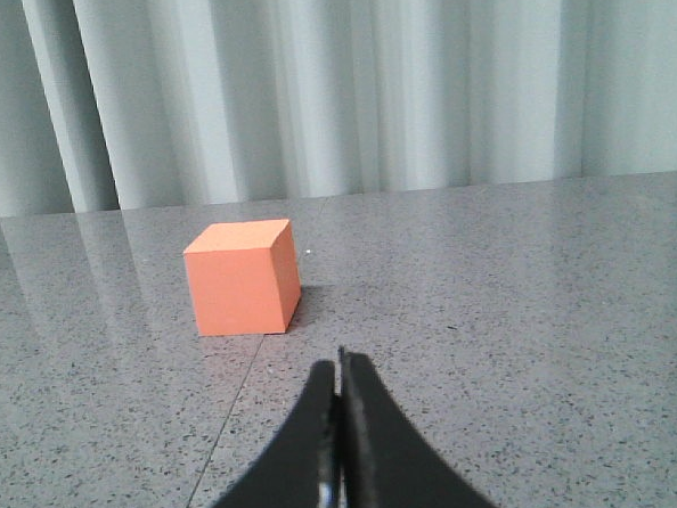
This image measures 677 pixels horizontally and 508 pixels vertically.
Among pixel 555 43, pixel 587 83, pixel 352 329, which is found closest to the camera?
pixel 352 329

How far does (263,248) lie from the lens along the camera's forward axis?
35.6 cm

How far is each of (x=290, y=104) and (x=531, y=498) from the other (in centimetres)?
55.0

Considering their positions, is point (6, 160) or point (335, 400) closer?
point (335, 400)

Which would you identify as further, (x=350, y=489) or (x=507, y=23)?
(x=507, y=23)

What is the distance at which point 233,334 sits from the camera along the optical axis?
0.381 metres

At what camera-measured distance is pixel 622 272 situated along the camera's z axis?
419mm

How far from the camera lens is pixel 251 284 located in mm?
365

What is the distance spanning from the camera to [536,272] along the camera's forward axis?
0.432 m

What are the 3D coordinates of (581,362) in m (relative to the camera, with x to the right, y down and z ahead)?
(0.134, 0.060, 0.314)

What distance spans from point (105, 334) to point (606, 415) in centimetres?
32.1

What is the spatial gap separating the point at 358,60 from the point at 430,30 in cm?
8.8

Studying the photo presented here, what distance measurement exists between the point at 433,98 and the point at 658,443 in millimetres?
476

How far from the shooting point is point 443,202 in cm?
63.6

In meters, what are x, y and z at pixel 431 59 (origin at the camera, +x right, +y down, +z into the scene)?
(0.104, -0.218, 0.630)

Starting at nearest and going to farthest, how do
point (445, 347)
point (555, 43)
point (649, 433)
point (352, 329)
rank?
point (649, 433)
point (445, 347)
point (352, 329)
point (555, 43)

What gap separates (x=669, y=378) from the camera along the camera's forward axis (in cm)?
29.4

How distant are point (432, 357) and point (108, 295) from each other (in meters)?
0.281

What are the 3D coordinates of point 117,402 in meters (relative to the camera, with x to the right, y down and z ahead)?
(-0.124, 0.084, 0.318)

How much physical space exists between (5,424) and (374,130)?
0.499m

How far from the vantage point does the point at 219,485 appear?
0.818 feet

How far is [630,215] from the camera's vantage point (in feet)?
1.751

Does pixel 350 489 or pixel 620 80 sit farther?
pixel 620 80
